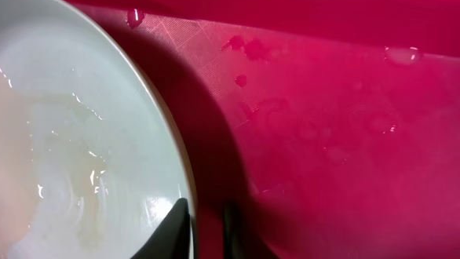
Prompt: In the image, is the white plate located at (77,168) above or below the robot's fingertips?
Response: above

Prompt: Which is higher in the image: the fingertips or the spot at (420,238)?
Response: the fingertips

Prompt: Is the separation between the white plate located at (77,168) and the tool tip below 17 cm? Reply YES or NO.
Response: YES

